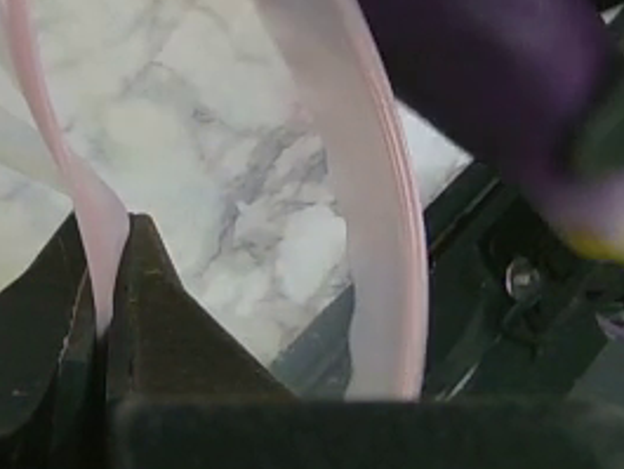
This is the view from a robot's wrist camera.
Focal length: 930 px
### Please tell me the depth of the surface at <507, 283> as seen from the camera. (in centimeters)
58.7 cm from the camera.

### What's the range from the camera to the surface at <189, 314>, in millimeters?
About 100 mm from the camera.

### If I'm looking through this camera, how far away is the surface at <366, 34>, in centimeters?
It's roughly 15.4 cm from the lens.

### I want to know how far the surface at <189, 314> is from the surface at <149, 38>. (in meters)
Approximately 0.368 m.

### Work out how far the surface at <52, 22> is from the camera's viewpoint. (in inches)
It's about 16.3 in away.

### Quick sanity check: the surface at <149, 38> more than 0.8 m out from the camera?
nope

